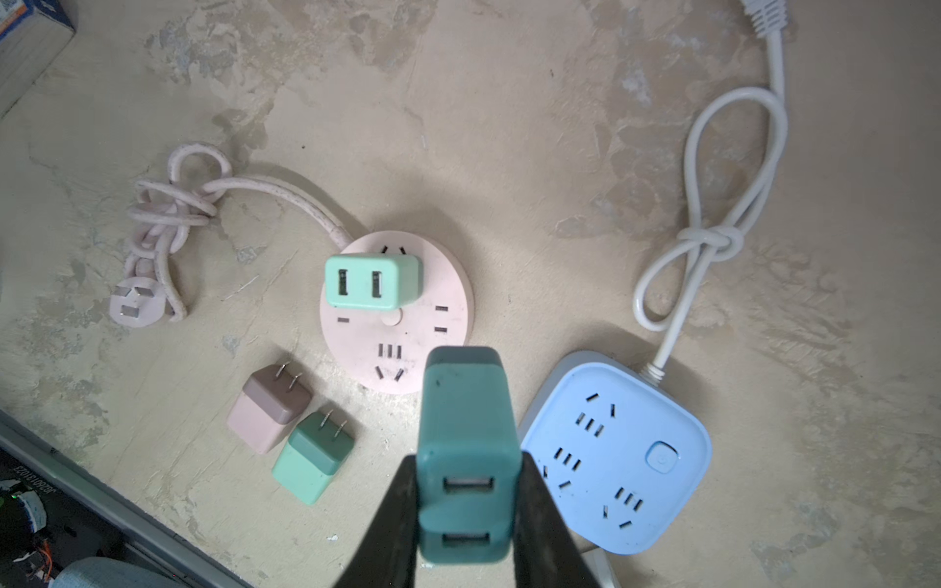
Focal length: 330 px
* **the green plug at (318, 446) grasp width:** 4 centimeters
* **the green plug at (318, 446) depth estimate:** 23 centimeters
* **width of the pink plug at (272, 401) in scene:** 4 centimeters
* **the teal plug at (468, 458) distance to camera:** 8 centimeters
